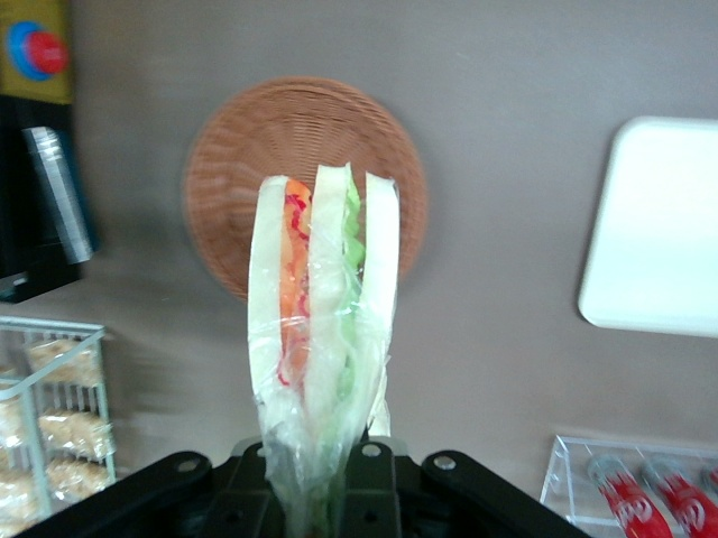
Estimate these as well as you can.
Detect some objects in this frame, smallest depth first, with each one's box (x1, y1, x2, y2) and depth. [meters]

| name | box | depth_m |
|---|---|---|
| black yellow device | [0, 0, 96, 303] | 0.535 |
| round brown wicker basket | [184, 77, 427, 299] | 0.540 |
| white wire basket | [0, 316, 116, 519] | 0.560 |
| white plastic tray | [579, 117, 718, 337] | 0.564 |
| red soda bottle | [588, 455, 672, 538] | 0.573 |
| red soda bottle | [643, 458, 718, 538] | 0.575 |
| plastic wrapped bread | [27, 340, 102, 387] | 0.634 |
| plastic wrapped bread | [38, 409, 114, 460] | 0.646 |
| plastic wrapped bread | [47, 458, 111, 502] | 0.655 |
| white wire basket | [540, 436, 718, 538] | 0.680 |

